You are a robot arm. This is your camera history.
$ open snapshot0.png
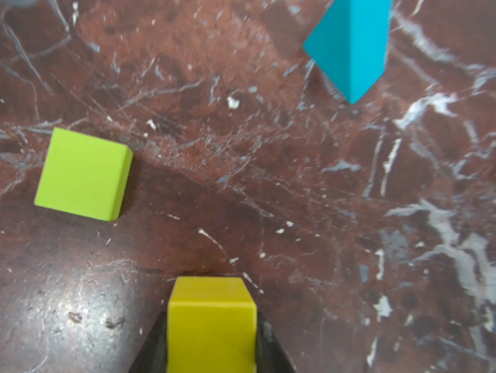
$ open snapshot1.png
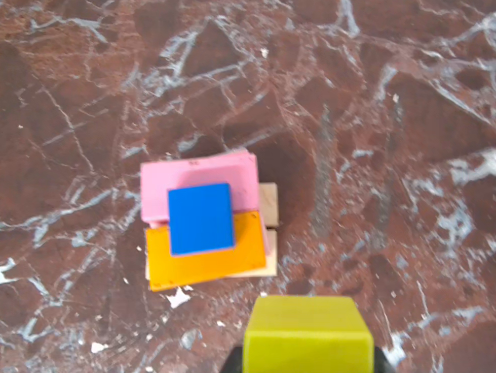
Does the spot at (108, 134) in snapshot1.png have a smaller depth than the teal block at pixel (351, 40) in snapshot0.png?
No.
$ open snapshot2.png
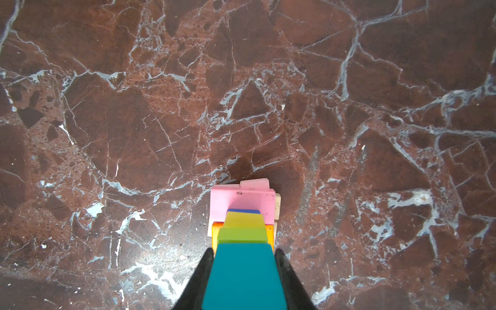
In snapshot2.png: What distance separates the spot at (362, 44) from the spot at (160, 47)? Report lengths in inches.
9.2 in.
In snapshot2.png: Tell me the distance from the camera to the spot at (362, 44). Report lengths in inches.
7.9 in.
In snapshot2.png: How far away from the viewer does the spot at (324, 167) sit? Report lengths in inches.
8.0 in.
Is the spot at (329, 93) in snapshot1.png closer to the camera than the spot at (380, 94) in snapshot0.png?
No.
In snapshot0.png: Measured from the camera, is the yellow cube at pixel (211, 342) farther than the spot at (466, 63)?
No.
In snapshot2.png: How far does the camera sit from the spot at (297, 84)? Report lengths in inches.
8.0 in.
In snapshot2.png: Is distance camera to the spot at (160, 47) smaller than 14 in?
Yes.
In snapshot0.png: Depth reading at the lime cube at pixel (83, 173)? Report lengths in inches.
3.4 in.
